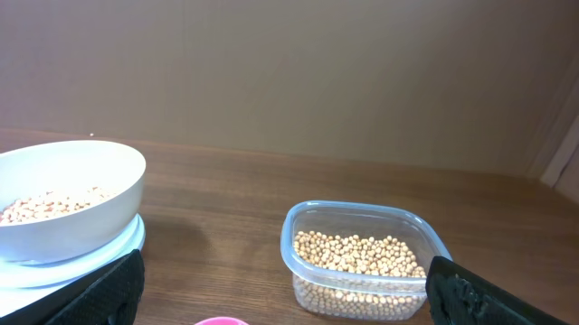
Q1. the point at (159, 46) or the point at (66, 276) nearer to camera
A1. The point at (66, 276).

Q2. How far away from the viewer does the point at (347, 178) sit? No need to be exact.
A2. 56cm.

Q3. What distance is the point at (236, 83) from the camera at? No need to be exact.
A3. 58cm.

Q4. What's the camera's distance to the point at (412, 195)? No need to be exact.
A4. 53cm.

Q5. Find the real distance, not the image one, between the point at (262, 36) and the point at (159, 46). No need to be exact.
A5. 20cm.

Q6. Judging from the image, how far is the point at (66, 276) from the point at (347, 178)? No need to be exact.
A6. 44cm.

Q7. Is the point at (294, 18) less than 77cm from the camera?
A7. Yes.

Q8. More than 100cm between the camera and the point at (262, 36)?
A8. No.

